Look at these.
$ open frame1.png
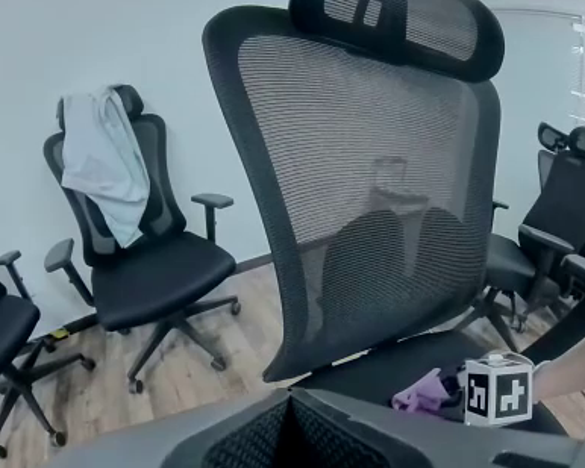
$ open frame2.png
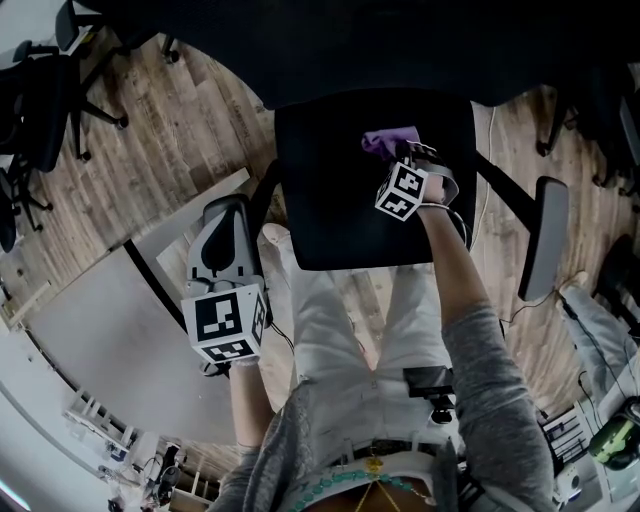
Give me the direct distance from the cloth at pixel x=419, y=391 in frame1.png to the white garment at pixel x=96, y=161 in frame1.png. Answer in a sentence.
From the cloth at pixel x=419, y=391 in frame1.png to the white garment at pixel x=96, y=161 in frame1.png it is 118.1 centimetres.
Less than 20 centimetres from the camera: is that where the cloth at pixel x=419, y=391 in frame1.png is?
no
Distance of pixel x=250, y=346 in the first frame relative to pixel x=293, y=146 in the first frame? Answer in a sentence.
In the real scene, pixel x=293, y=146 in the first frame and pixel x=250, y=346 in the first frame are separated by 93.3 centimetres, point to point.
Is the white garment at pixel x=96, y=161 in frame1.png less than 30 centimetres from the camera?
no
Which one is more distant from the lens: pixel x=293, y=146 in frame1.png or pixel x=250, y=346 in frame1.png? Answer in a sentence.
Seen from the camera, of pixel x=293, y=146 in frame1.png and pixel x=250, y=346 in frame1.png the further one is pixel x=250, y=346 in frame1.png.
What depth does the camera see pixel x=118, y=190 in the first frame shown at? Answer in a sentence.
As far as I can tell, pixel x=118, y=190 in the first frame shown is 78.9 centimetres from the camera.
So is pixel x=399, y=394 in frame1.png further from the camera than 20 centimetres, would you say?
yes
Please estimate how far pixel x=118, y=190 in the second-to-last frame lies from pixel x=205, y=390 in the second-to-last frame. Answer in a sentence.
From pixel x=118, y=190 in the second-to-last frame to pixel x=205, y=390 in the second-to-last frame it is 87.4 centimetres.
